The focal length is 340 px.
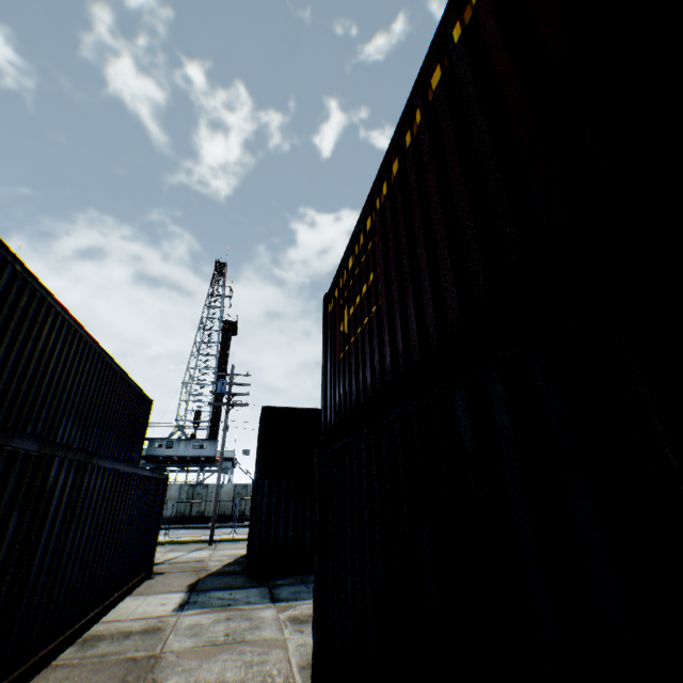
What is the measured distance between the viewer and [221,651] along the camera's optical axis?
5500 millimetres

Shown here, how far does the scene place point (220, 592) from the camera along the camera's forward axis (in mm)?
8859

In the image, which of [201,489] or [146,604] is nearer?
[146,604]

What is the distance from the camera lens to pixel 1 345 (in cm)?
561

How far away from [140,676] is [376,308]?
6.04 meters

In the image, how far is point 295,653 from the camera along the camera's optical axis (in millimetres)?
5395

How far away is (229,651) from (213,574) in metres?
6.38

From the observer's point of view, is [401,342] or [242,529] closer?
[401,342]

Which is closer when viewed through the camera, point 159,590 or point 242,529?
point 159,590

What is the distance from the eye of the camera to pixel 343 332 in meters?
5.39

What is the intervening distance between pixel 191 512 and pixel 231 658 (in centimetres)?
3140

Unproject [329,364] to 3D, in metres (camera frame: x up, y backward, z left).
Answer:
(-0.41, -6.15, 0.22)

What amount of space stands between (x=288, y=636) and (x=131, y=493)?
501cm

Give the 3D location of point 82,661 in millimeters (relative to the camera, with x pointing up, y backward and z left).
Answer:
(-4899, -5234, 3967)

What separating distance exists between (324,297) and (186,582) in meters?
9.52

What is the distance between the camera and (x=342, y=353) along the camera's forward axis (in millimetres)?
5305

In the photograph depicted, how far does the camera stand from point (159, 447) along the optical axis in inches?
1422

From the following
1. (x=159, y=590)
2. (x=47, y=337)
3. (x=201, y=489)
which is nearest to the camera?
(x=47, y=337)

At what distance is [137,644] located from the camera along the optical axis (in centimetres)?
582

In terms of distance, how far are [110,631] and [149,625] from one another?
658 mm

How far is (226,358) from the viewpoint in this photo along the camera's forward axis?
156ft

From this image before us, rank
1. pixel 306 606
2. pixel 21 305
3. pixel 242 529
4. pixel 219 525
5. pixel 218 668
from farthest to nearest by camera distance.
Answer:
pixel 219 525 > pixel 242 529 > pixel 306 606 > pixel 21 305 > pixel 218 668

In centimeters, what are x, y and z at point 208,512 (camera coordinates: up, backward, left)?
(-1618, -3225, 1255)
